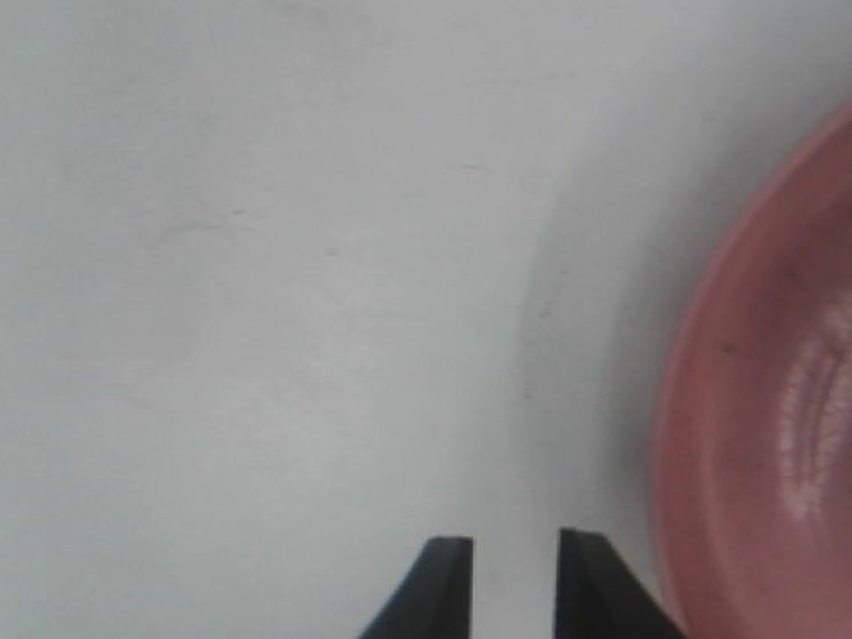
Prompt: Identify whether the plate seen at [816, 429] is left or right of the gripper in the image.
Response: right

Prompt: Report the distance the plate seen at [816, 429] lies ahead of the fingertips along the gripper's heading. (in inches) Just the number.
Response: 4.0

